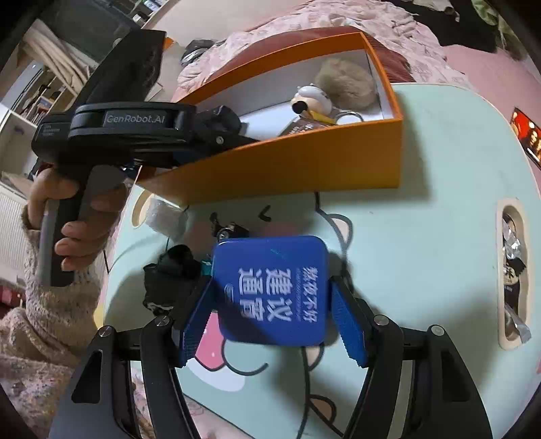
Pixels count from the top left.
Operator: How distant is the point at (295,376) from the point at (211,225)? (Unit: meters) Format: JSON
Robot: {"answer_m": 0.170}
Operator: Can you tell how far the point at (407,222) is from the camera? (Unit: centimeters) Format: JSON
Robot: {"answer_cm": 12.5}
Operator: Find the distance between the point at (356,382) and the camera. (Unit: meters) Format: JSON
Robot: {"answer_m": 0.104}
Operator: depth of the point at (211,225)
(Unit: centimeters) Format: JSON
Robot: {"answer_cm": 22.0}
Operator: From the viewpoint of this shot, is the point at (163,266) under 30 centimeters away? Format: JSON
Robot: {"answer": true}
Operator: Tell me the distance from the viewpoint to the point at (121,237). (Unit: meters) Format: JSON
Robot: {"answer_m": 0.371}
